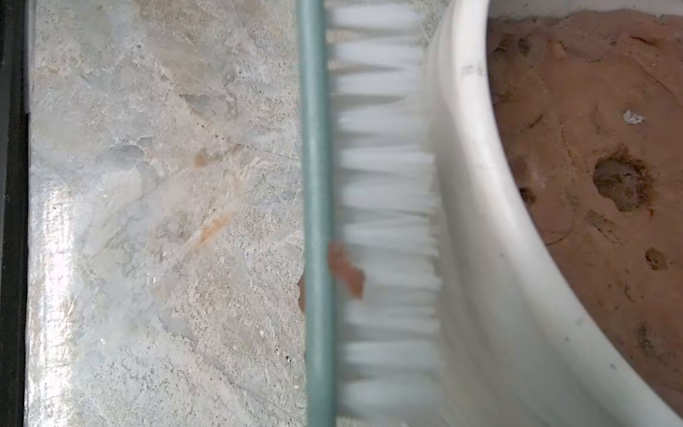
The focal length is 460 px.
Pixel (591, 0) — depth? around 7.0 inches
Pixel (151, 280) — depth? around 9.5 inches
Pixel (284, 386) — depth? around 9.6 inches
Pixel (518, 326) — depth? around 4.1 inches
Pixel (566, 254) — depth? around 5.5 inches
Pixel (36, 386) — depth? around 8.7 inches
